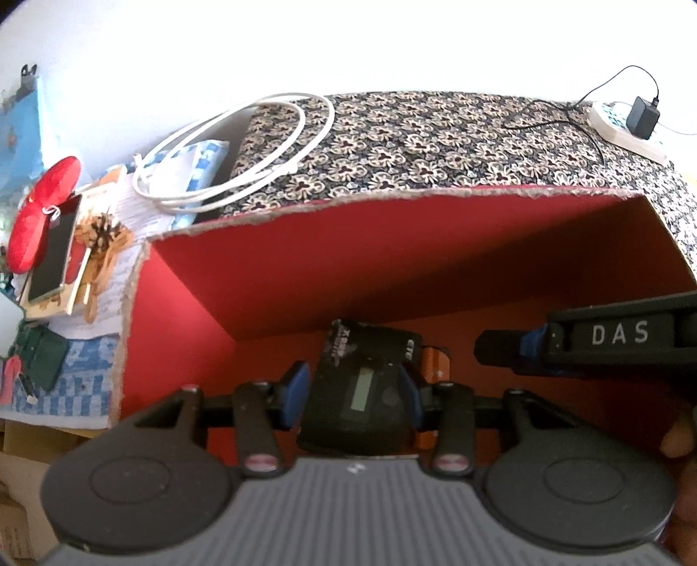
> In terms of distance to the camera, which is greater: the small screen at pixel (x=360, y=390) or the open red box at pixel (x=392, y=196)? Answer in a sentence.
Of the small screen at pixel (x=360, y=390) and the open red box at pixel (x=392, y=196), the more remote from the camera is the small screen.
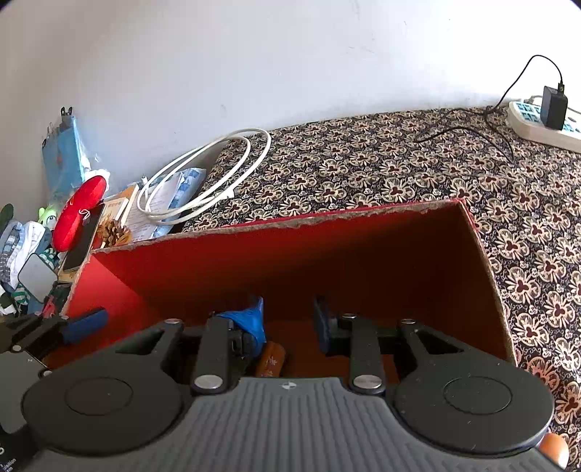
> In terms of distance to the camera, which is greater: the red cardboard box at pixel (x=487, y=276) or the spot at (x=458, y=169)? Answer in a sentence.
Of the red cardboard box at pixel (x=487, y=276) and the spot at (x=458, y=169), the more remote from the camera is the spot at (x=458, y=169).
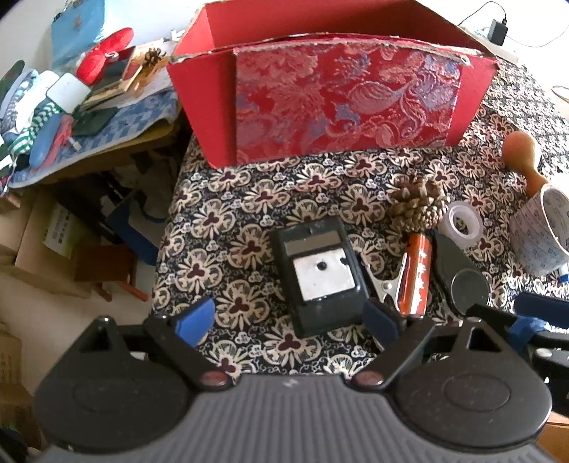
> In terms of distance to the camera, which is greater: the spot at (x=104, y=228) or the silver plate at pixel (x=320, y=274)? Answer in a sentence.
Of the spot at (x=104, y=228) and the silver plate at pixel (x=320, y=274), the more remote from the camera is the spot at (x=104, y=228).
